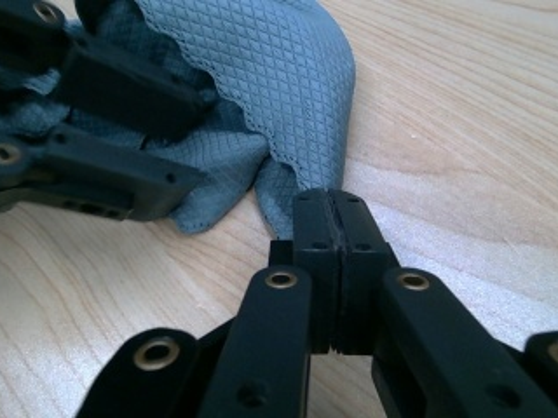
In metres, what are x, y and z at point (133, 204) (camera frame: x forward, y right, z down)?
(0.096, -0.036, -0.001)

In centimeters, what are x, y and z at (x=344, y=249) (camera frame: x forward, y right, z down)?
(7.6, 1.3, 0.8)

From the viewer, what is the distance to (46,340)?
0.114 metres

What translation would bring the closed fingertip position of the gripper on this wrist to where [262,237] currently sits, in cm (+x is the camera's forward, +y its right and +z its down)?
(0.8, -1.8, 0.0)

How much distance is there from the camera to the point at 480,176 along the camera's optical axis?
0.398ft

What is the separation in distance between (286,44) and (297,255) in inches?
2.35

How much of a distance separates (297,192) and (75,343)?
3.10 inches

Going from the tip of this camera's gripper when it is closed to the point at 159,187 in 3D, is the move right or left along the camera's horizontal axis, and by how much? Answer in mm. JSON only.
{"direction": "left", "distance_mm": 42}

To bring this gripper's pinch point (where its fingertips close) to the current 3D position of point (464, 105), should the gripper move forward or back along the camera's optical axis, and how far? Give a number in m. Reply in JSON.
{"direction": "forward", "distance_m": 0.024}

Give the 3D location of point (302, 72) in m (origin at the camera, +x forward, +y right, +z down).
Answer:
(0.102, 0.006, -0.037)

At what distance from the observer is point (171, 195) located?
0.093 meters

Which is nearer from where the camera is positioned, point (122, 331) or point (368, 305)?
point (368, 305)

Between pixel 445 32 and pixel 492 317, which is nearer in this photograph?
pixel 492 317

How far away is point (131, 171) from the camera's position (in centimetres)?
9.2

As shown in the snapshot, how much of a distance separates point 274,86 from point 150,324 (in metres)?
0.077

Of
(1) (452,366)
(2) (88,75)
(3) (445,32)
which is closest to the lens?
(1) (452,366)

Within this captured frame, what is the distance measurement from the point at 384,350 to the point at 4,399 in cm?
10.7

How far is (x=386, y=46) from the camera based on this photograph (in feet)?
0.505

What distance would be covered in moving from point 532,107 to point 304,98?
9.0cm

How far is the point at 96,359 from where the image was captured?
0.360 feet

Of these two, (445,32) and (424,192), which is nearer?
(424,192)

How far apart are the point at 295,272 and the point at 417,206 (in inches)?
2.52

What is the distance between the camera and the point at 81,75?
0.096 metres

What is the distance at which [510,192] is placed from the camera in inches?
4.63

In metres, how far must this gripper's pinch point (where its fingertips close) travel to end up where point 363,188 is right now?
0.025

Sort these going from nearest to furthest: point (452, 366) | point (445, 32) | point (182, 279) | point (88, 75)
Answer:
1. point (452, 366)
2. point (88, 75)
3. point (182, 279)
4. point (445, 32)

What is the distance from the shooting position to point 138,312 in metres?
0.115
